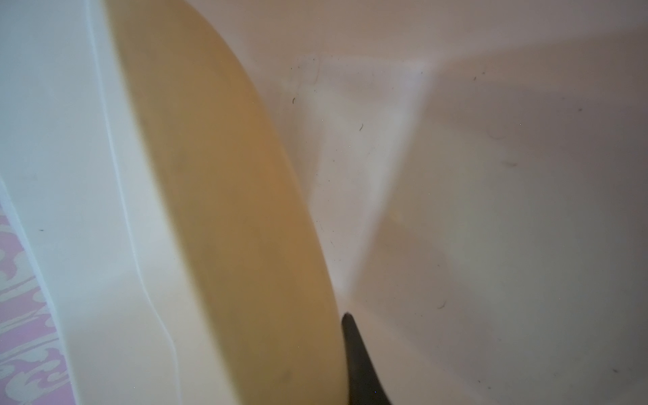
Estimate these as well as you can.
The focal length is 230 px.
farther from camera (the spot at pixel (315,126) vs the spot at pixel (466,141)): the spot at pixel (315,126)
range the spot at pixel (420,346) to the spot at pixel (523,85): 18.6 cm
the spot at pixel (444,215) distance from viewpoint: 15.4 cm
depth at the spot at pixel (420,346): 18.9 cm
the spot at pixel (584,271) depth value: 11.9 cm
closer to camera (the spot at pixel (523,85) vs the spot at pixel (387,129)): the spot at pixel (523,85)
the spot at pixel (315,126) / the spot at pixel (387,129) distance: 6.7 cm
